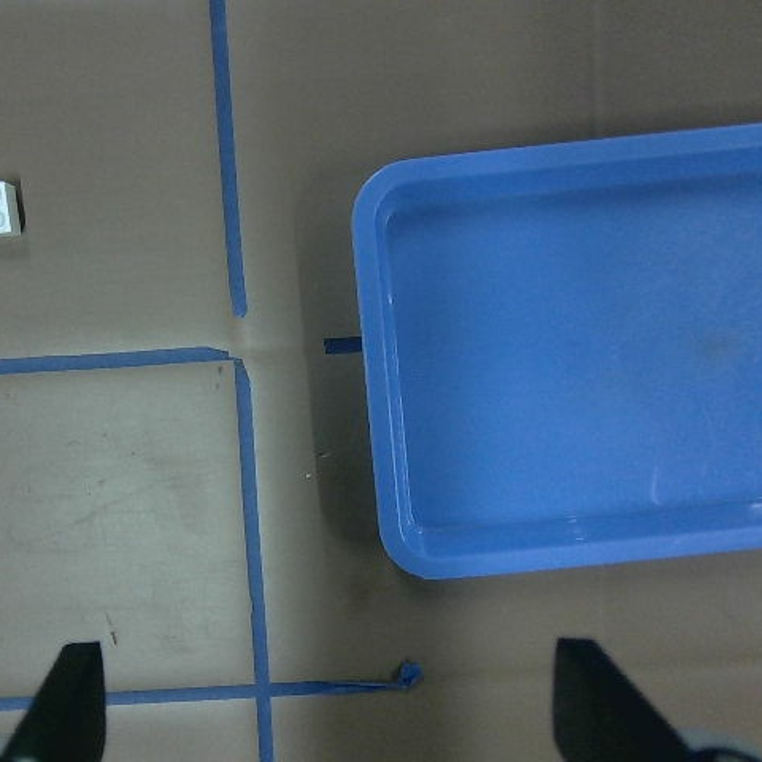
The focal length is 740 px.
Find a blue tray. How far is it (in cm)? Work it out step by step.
Pixel: (569, 302)
Edge pixels: (562, 144), (600, 563)
Apparent size = √((600 − 562)² + (563 − 144)²) = 421 px
True size ≈ 26.6 cm
Distance = focal length × true size ÷ apparent size = 740 × 26.6 ÷ 421 = 46.8 cm
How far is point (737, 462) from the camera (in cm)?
49.5
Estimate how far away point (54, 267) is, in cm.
49.3
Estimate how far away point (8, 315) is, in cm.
49.8
